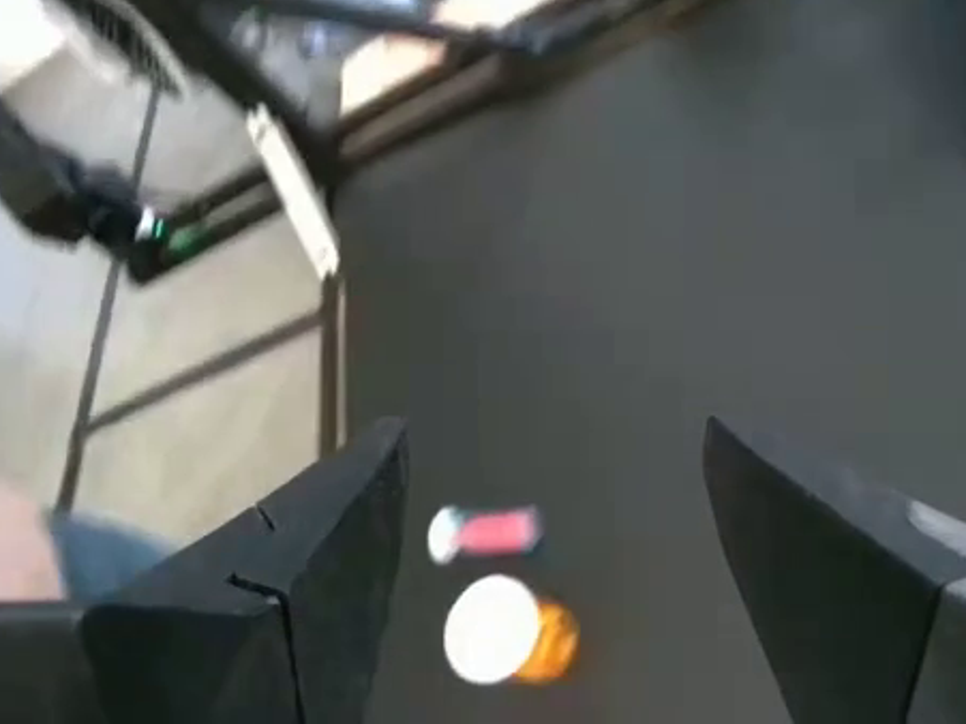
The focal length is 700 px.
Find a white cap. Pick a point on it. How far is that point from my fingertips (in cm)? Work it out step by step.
Where the fingertips would meet: pixel (576, 449), depth ~ 10.9 cm
White cap: pixel (495, 613), depth ~ 34.6 cm
Forward = object depth - fingertip depth = 34.6 - 10.9 = 23.7 cm
Right of the fingertips ~ -1.7 cm
Down from the fingertips ~ 12.3 cm
Straight-line distance = sqrt(forward**2 + right**2 + down**2) = sqrt(23.7**2 + (-1.7)**2 + 12.3**2) = 26.8 cm
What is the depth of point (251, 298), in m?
2.367
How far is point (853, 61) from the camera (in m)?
0.478
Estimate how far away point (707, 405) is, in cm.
41.3
